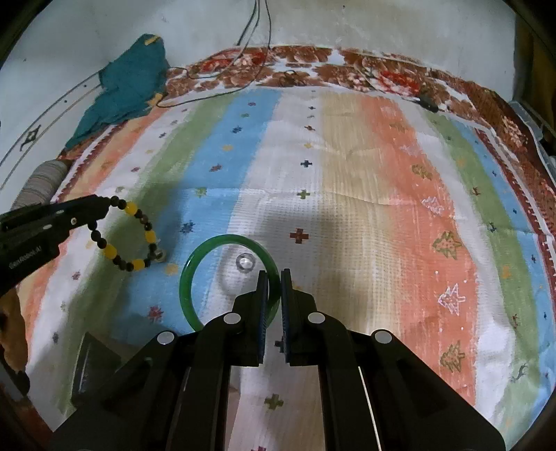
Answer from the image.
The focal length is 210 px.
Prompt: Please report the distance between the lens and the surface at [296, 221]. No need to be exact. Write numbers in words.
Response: twenty-four centimetres

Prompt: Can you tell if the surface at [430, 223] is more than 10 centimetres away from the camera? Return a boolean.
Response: true

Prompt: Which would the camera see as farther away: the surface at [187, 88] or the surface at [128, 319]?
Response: the surface at [187, 88]

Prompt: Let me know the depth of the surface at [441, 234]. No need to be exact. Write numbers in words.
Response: twenty-two centimetres

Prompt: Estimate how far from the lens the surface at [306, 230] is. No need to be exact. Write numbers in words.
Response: twenty-four centimetres

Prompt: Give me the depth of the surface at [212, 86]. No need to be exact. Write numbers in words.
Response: fifty-seven centimetres

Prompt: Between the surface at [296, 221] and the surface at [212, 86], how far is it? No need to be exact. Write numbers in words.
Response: sixty-one centimetres

